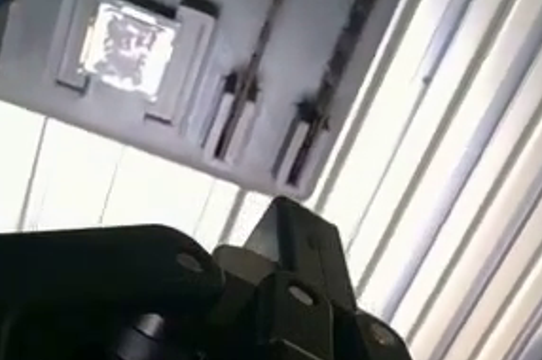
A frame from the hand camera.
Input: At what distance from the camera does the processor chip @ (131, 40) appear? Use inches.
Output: 12.9 inches
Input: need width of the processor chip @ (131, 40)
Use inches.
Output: 1.4 inches
